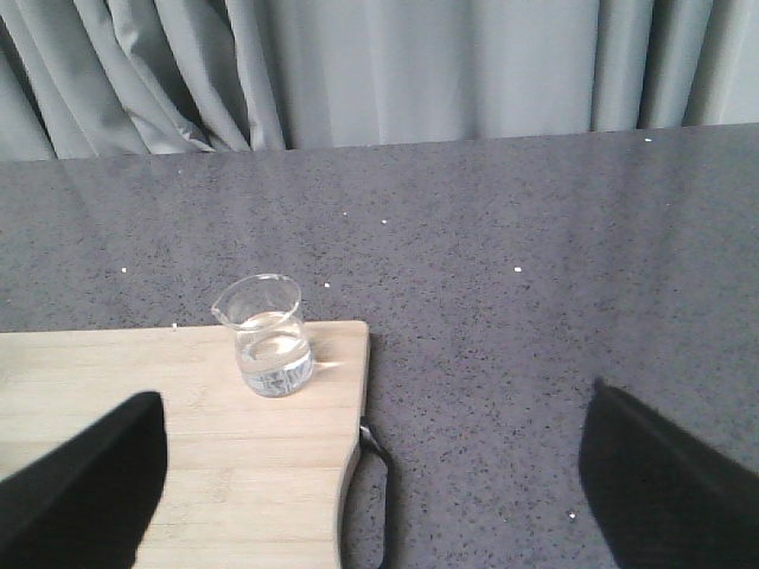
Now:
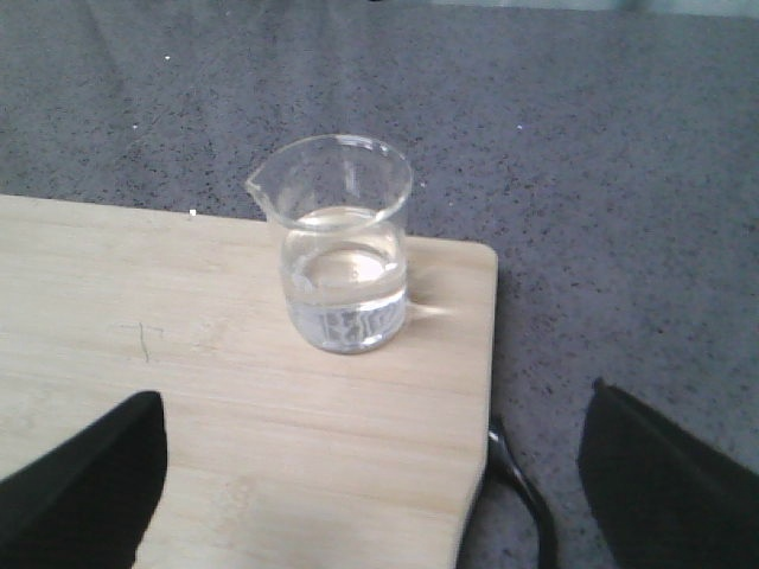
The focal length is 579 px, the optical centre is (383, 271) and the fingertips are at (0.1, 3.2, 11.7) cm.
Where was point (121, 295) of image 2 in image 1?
[139, 384]
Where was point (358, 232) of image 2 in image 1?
[277, 326]
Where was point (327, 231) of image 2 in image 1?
[259, 329]
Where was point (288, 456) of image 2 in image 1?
[250, 455]
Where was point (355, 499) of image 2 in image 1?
[288, 469]
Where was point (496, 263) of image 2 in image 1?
[367, 331]
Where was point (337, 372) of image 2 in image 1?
[274, 407]
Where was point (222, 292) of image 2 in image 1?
[201, 372]
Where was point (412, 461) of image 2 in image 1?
[318, 445]
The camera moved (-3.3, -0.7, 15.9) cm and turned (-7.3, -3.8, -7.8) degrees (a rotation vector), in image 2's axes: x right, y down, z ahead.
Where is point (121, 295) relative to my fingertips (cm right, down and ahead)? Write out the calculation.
In image 1: (139, 384)
Lens distortion: small
With the camera's turn undone = (139, 384) rotated by (7.3, 3.8, 7.8) degrees = (178, 277)
Shift in x = 178 - 121 = 57 px
Pixels from centre = 178 - 383 = -205 px
Depth = (focal length * move right - pixels from centre * move ahead) / shift = (579 * (-3.3) - (-205) * 15.9) / 57 = (-1910.7 - (-3259.5)) / 57 = 1348.8 / 57 = 23.7 cm
Right of the camera = (x - centre x) * depth / focal length = (121 - 383) * 23.7 / 579 = -10.7 cm
Down from the camera = (y - centre y) * depth / focal length = (295 - 271) * 23.7 / 579 = 1.0 cm
Offset = (right, down, depth) - fingertips = (-10.7, 1.0, 23.7) - (0.1, 3.2, 11.7) = (-10.8, -2.2, 12.0) cm
Between the fingers? no
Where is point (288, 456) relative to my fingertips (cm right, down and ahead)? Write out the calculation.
In image 1: (250, 455)
Lens distortion: small
With the camera's turn undone = (250, 455) rotated by (7.3, 3.8, 7.8) degrees = (275, 359)
Shift in y = 359 - 456 = -97 px
Pixels from centre = 359 - 271 = 88 px
Depth = (focal length * move down - pixels from centre * move ahead) / shift = (579 * (-0.7) - 88 * 15.9) / (-97) = (-405.3 - 1399.2) / (-97) = -1804.5 / (-97) = 18.6 cm
Right of the camera = (x - centre x) * depth / focal length = (288 - 383) * 18.6 / 579 = -3.1 cm
Down from the camera = (y - centre y) * depth / focal length = (456 - 271) * 18.6 / 579 = 5.9 cm
Offset = (right, down, depth) - fingertips = (-3.1, 5.9, 18.6) - (0.1, 3.2, 11.7) = (-3.2, 2.7, 6.9) cm
Between the fingers? no
